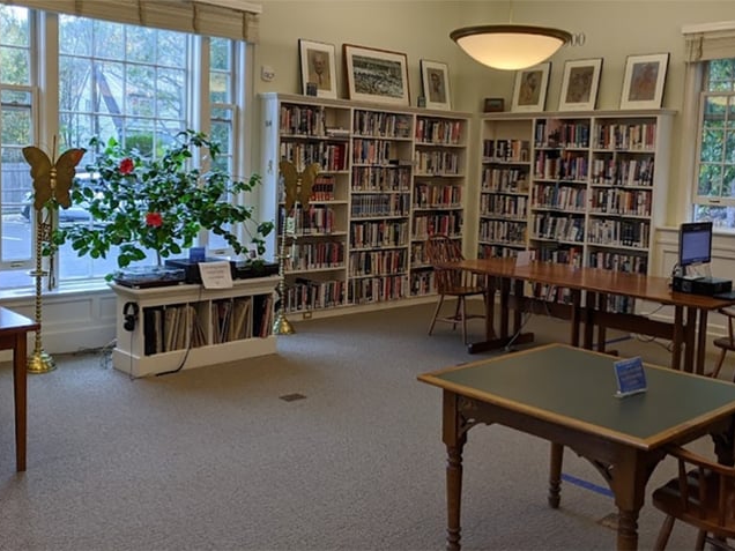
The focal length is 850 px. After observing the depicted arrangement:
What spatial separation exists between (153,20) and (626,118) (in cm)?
429

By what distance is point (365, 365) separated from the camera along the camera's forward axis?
20.4 feet

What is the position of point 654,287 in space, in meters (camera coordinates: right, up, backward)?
(1.97, -0.08, -5.82)

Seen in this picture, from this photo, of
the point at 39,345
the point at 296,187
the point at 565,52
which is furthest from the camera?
the point at 565,52

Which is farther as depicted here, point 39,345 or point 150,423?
point 39,345

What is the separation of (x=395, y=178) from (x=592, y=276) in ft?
8.97

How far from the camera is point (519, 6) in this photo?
348 inches

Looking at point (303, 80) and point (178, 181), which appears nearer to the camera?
point (178, 181)

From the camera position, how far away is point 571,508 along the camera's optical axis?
3756mm

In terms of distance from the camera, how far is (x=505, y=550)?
334 centimetres

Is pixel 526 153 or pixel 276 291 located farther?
pixel 526 153

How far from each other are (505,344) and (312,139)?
8.34ft

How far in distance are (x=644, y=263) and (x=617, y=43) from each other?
2095mm

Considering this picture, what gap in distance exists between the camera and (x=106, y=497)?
3.74 metres

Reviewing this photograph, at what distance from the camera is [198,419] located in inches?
191

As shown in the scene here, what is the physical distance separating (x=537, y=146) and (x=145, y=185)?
156 inches

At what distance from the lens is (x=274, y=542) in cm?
336

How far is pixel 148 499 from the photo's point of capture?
3734 millimetres

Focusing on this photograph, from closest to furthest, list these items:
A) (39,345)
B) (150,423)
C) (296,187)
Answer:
(150,423) → (39,345) → (296,187)

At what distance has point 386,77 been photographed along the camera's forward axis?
8382 mm

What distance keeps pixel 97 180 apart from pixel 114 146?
315mm

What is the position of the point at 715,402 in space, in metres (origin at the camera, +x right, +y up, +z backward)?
(1.21, -0.44, -2.94)

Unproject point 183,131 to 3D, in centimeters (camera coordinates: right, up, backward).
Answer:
(-151, 118, -694)
